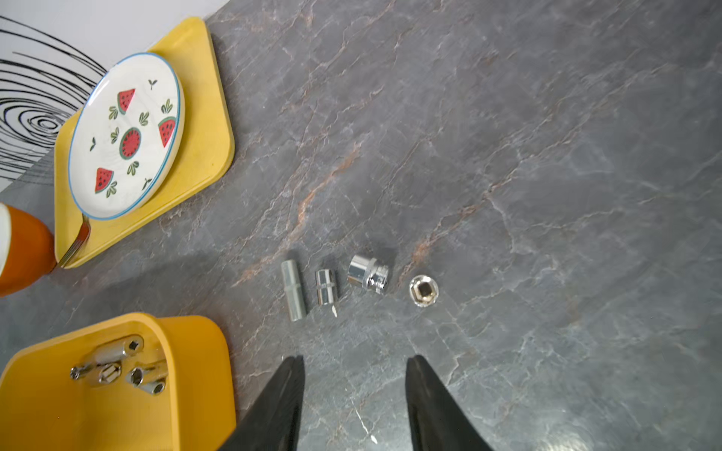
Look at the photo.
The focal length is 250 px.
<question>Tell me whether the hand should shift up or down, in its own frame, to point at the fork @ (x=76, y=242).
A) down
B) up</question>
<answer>A</answer>
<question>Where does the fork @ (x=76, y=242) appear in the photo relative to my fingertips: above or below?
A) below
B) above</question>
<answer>B</answer>
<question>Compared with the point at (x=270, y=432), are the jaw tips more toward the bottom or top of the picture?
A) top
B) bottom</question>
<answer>A</answer>
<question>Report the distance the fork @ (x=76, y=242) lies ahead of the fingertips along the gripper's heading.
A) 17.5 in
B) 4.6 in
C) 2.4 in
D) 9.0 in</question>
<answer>D</answer>
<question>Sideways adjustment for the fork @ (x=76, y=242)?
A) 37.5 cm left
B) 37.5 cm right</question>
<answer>A</answer>
